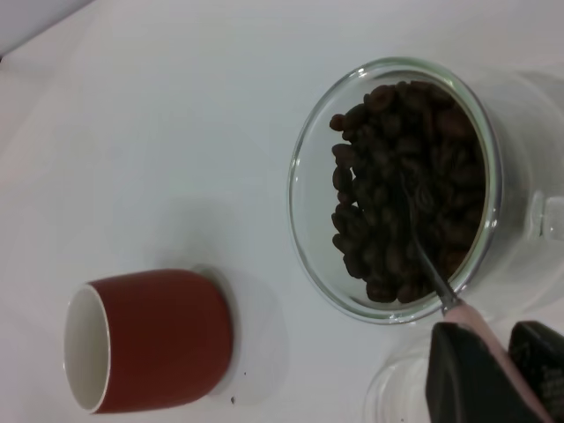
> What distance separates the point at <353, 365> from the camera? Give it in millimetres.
286
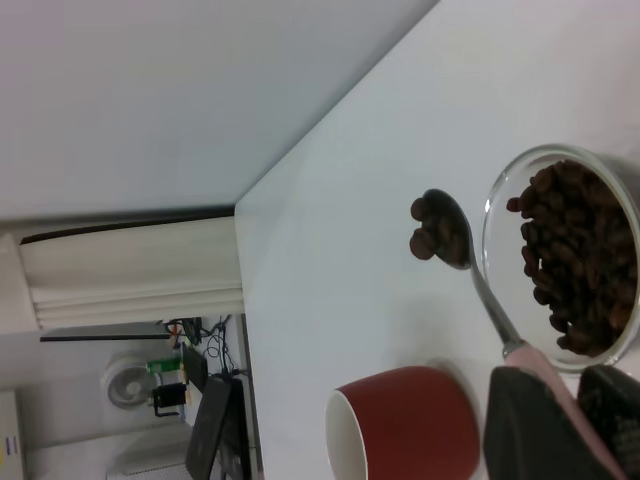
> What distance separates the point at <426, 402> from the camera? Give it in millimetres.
410
